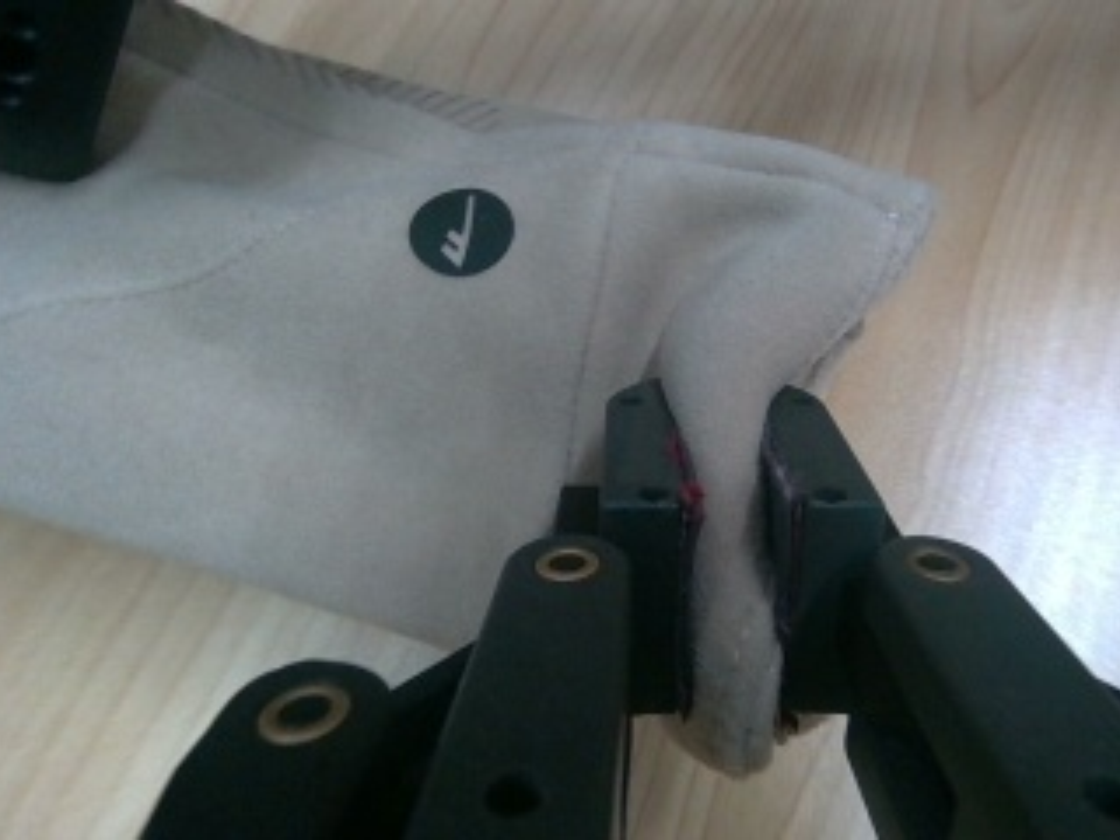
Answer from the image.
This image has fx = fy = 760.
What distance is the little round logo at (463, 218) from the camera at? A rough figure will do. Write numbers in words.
fourteen centimetres
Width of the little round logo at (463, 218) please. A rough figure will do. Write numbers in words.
two centimetres
